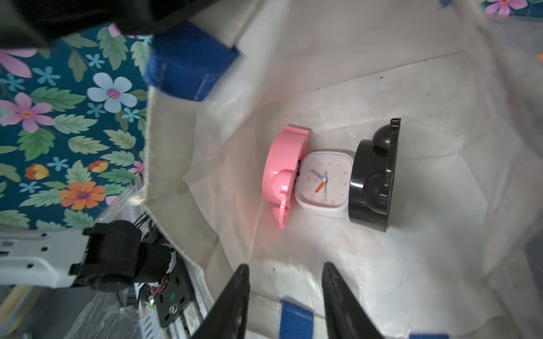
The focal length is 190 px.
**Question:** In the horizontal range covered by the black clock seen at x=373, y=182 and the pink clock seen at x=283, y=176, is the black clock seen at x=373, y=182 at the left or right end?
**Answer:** right

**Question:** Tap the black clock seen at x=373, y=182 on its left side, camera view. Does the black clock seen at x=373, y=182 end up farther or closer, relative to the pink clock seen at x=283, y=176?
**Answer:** farther

